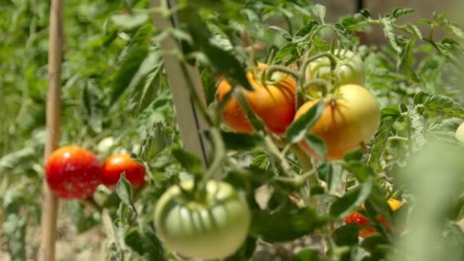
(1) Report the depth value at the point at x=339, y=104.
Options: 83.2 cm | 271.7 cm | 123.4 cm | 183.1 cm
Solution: 83.2 cm
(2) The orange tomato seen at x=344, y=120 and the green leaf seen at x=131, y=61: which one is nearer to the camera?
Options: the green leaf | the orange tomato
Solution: the green leaf
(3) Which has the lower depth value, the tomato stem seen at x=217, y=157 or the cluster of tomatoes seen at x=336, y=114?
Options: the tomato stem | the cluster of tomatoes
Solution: the tomato stem
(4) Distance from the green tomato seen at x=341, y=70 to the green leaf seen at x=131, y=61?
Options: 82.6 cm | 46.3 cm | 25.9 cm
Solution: 25.9 cm
